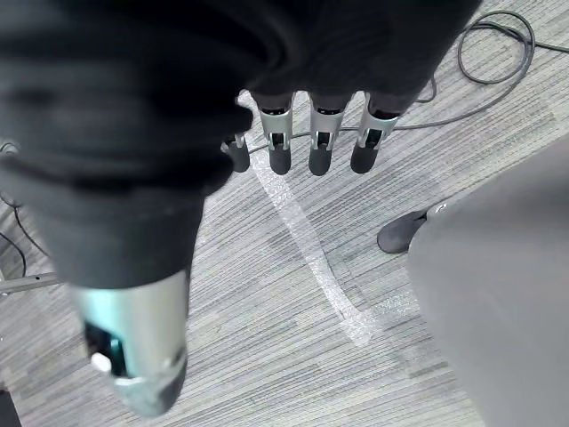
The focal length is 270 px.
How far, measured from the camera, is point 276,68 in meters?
0.073

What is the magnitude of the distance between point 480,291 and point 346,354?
509 mm

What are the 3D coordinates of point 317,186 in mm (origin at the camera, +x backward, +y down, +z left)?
(-626, -88, -95)

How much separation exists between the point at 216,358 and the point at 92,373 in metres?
0.452

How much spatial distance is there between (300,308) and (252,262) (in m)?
0.163

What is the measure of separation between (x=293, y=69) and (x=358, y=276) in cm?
57.5

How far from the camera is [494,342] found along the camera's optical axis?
0.161 m

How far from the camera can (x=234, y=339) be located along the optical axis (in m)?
0.694

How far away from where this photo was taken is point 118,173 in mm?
46

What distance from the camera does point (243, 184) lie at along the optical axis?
0.683m

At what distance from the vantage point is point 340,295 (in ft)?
2.013

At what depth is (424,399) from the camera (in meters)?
0.560

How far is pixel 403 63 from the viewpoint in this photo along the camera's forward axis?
84 mm

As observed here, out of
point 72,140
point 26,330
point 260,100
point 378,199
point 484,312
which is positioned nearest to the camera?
point 72,140

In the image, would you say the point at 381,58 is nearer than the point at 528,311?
Yes

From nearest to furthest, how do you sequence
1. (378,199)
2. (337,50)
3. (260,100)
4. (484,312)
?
(337,50) → (260,100) → (484,312) → (378,199)

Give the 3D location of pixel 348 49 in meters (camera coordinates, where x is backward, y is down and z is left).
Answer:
(-0.075, -0.049, -0.020)

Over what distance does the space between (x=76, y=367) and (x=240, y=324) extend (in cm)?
61.8

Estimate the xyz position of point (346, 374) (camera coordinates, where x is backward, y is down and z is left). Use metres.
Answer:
(-0.610, 0.341, -0.157)

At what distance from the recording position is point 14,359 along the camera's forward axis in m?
0.965

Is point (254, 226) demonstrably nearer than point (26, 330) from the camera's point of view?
Yes

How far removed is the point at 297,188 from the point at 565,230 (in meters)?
0.538

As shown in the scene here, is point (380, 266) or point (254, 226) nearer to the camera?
point (380, 266)
